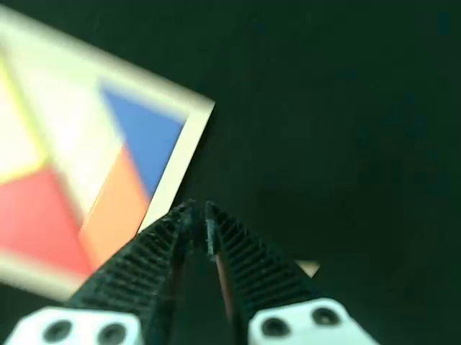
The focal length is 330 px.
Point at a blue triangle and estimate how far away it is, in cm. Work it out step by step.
Position in the image: (151, 131)
Opposite edges: (127, 141), (176, 120)
Size in the image = √((176 - 127)² + (141 - 120)²) = 53 px
Actual size ≈ 2.7 cm
Distance = focal length · actual size / size in the image = 330 · 2.7 / 53 = 16.8 cm
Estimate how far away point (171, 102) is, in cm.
17.4
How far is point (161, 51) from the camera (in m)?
0.175
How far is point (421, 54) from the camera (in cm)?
20.6
